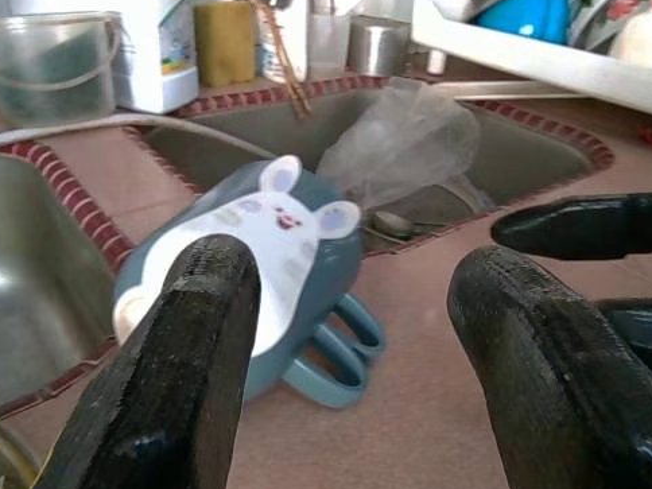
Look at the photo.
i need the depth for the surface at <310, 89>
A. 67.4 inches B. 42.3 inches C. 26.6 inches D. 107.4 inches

C

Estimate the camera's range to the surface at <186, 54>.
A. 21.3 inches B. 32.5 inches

A

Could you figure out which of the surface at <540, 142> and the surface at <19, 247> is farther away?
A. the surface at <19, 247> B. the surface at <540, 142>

B

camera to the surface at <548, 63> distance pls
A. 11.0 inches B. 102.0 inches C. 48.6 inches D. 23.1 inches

D

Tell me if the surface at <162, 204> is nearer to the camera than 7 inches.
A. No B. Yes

A

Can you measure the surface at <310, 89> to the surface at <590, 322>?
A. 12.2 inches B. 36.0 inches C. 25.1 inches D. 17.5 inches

C

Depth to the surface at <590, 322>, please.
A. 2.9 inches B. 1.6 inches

A

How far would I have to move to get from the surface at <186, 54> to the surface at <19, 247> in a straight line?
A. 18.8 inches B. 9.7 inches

B

